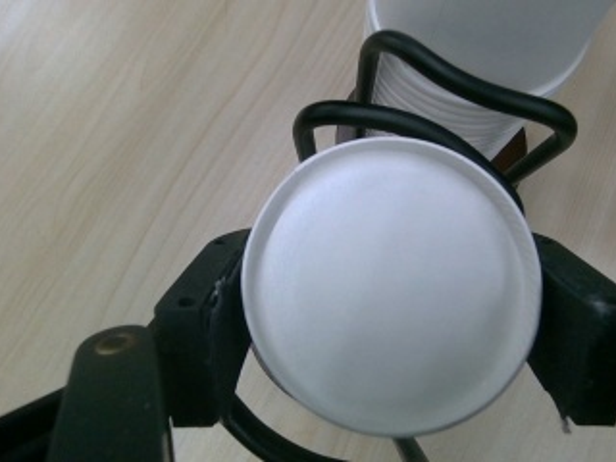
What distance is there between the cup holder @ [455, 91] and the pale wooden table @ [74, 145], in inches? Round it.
I get 9 inches.
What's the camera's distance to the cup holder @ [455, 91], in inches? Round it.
Maybe 4 inches.
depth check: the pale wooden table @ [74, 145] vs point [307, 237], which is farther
My answer is the pale wooden table @ [74, 145].
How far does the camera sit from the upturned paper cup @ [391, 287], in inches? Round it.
About 3 inches from the camera.
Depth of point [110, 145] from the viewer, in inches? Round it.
It's roughly 10 inches from the lens.
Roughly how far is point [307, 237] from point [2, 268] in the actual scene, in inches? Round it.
Roughly 9 inches in a straight line.
